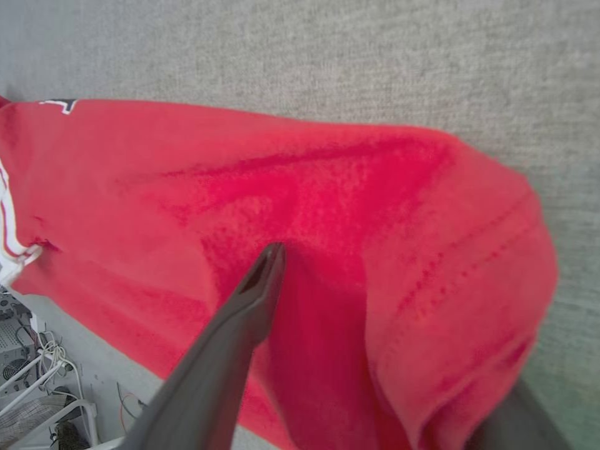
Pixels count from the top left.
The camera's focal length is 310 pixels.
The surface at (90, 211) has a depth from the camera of 18 cm.
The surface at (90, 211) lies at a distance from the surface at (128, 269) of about 4 cm.
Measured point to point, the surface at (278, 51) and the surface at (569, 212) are 9 cm apart.
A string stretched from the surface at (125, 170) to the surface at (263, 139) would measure 9 cm.
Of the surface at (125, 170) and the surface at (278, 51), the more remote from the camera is the surface at (125, 170).
